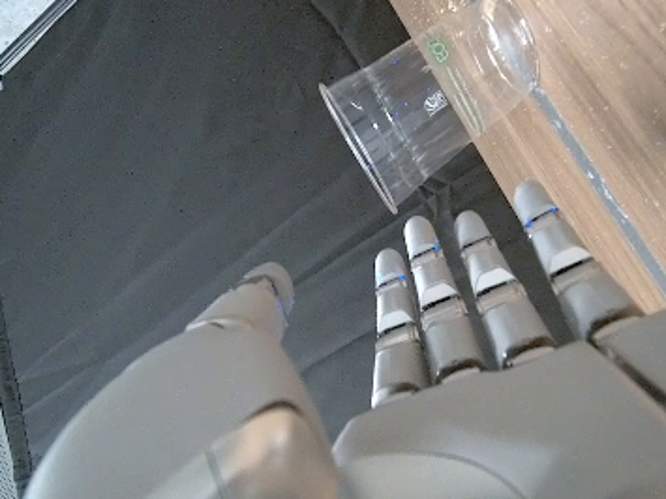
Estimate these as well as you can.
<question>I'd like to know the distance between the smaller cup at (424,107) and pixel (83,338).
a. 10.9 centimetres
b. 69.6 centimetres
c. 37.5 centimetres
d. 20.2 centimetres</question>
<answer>b. 69.6 centimetres</answer>
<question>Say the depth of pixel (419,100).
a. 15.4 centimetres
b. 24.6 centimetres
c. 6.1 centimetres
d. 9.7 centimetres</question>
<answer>b. 24.6 centimetres</answer>
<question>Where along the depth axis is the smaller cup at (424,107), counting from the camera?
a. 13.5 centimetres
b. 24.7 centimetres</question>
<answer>b. 24.7 centimetres</answer>
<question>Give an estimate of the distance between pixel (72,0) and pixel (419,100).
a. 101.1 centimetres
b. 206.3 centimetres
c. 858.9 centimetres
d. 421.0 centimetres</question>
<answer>a. 101.1 centimetres</answer>
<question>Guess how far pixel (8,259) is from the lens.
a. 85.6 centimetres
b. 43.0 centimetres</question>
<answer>a. 85.6 centimetres</answer>
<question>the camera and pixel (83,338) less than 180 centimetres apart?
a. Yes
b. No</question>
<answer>a. Yes</answer>
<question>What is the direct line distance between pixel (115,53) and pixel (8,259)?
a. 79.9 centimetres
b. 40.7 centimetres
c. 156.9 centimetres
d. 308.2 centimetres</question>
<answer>b. 40.7 centimetres</answer>
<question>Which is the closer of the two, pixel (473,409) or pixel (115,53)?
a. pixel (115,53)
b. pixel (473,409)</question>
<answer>b. pixel (473,409)</answer>
